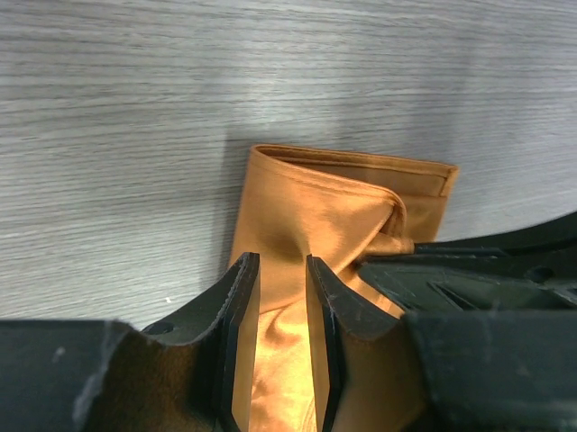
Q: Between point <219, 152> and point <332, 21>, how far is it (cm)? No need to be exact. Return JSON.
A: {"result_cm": 8}
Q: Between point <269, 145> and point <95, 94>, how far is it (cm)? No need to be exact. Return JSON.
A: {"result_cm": 7}
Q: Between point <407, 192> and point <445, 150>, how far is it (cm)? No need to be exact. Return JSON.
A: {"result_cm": 4}
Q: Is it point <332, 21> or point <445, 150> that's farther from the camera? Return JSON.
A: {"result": "point <445, 150>"}
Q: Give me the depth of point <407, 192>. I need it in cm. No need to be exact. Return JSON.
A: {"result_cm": 22}
